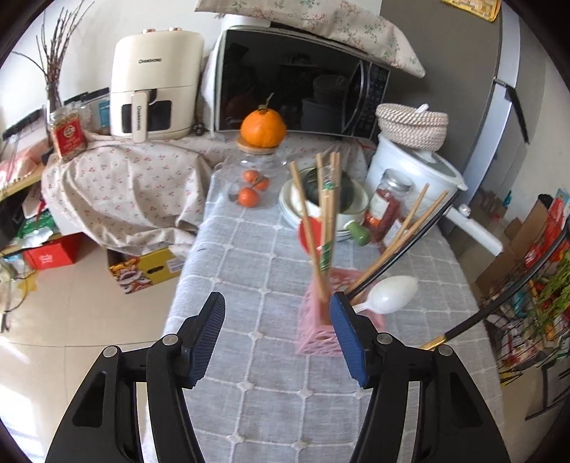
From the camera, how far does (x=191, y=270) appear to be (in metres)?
0.319

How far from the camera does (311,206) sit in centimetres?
36.2

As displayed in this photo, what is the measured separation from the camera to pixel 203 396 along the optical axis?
0.193m

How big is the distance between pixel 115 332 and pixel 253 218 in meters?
0.537

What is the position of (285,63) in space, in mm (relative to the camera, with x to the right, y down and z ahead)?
(15, -385, 362)

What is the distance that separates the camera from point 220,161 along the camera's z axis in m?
0.498

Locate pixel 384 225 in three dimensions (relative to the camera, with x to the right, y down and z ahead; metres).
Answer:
(0.204, -0.029, 0.389)

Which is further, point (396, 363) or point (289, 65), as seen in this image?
point (289, 65)

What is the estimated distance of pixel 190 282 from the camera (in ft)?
0.990

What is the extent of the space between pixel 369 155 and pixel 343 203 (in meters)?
0.451

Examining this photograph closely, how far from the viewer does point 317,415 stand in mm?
195

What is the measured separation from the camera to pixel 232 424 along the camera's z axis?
0.175 metres

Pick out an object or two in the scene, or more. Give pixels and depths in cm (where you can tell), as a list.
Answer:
- white wall (106, 21)
- beige tiled floor (71, 320)
- black microwave (299, 95): 43.6 cm
- cream air fryer (156, 82): 32.8 cm
- table (249, 270): 33.4 cm

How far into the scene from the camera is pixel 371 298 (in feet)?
0.663

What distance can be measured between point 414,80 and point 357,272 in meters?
0.745

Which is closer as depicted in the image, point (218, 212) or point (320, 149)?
point (218, 212)

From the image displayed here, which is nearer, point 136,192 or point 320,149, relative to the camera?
point 136,192

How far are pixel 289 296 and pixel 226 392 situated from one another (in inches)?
6.43
